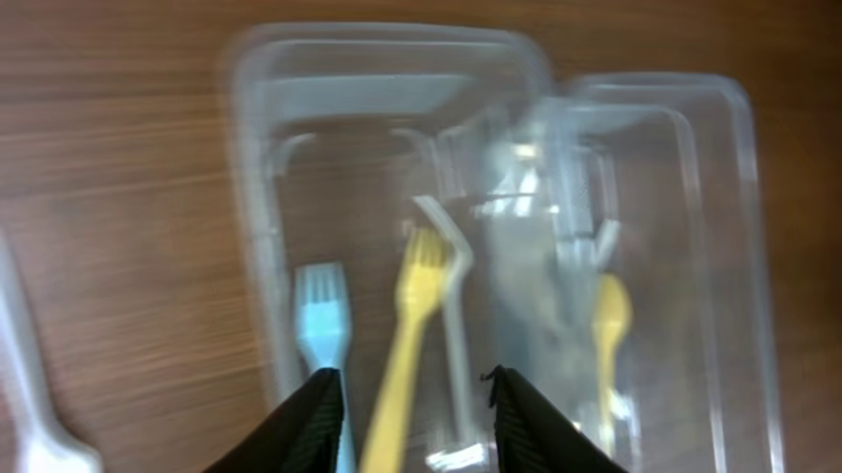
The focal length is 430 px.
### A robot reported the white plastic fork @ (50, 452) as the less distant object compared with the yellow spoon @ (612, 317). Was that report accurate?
yes

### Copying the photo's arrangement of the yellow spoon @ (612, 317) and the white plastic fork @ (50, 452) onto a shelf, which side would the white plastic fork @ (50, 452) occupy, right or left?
left

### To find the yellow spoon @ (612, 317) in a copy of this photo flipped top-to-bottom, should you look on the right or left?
right

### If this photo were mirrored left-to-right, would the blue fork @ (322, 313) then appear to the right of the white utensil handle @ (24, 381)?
no

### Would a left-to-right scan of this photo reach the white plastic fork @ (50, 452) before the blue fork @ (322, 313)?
yes

